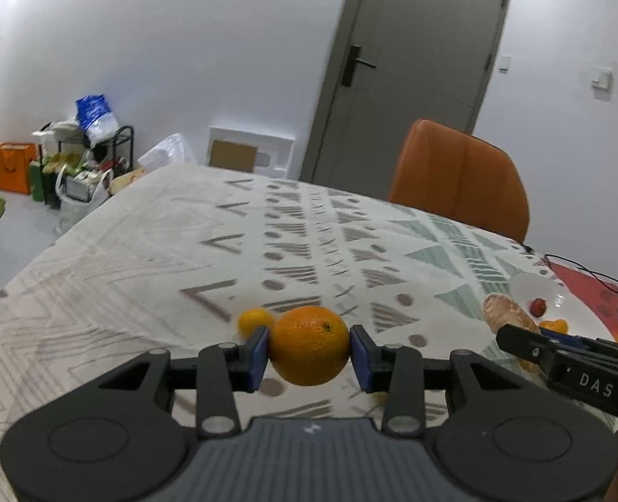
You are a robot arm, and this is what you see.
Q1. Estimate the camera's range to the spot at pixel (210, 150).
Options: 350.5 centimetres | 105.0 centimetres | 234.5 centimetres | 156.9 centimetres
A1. 156.9 centimetres

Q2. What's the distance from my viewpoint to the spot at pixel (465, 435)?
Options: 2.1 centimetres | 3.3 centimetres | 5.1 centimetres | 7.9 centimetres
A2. 5.1 centimetres

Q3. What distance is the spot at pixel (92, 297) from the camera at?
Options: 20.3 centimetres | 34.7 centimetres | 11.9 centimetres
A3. 20.3 centimetres

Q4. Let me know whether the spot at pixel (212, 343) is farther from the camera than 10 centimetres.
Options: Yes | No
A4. Yes

